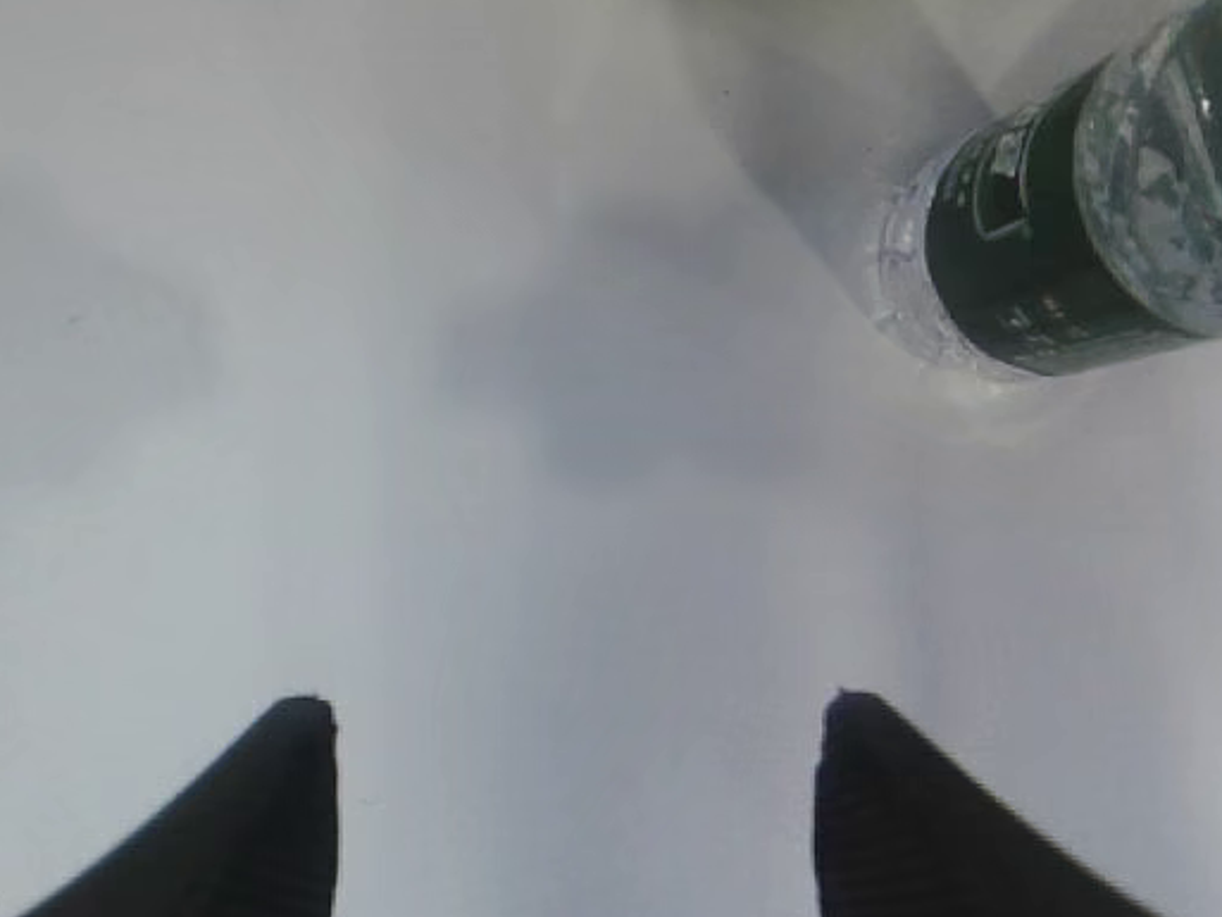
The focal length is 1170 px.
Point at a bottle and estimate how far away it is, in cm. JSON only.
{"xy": [1132, 217], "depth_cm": 19.1}
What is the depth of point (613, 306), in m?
0.262
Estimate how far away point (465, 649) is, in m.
0.254
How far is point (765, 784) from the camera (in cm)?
26.7
